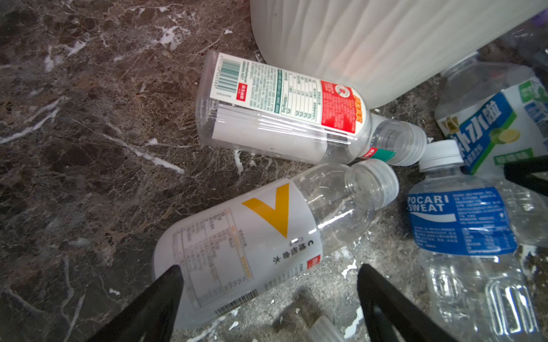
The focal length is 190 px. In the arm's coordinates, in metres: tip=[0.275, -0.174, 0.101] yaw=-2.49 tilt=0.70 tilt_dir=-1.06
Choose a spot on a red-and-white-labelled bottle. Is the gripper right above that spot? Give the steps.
Red-and-white-labelled bottle: pixel (284, 109)
Where the gripper would land: (262, 264)
Error right in the picture ≈ 0.016 m
Error up in the picture ≈ 0.096 m
Picture right, in the arm's axes = (cos(yaw), sin(yaw)) = (cos(-2.49), sin(-2.49)) = (-0.795, -0.606)
Picture up, in the arm's axes = (-sin(yaw), cos(yaw)) = (0.606, -0.795)
Move = error right × picture right + error up × picture up = 0.016 × (-0.795, -0.606) + 0.096 × (0.606, -0.795) = (0.045, -0.086) m
Target = tip + move = (0.275, -0.174) + (0.045, -0.086) = (0.320, -0.260) m
Distance to move = √(0.045² + (-0.086)²) = 0.097 m
Lined up (within 0.02 m)? 0.097 ≥ 0.02, so no
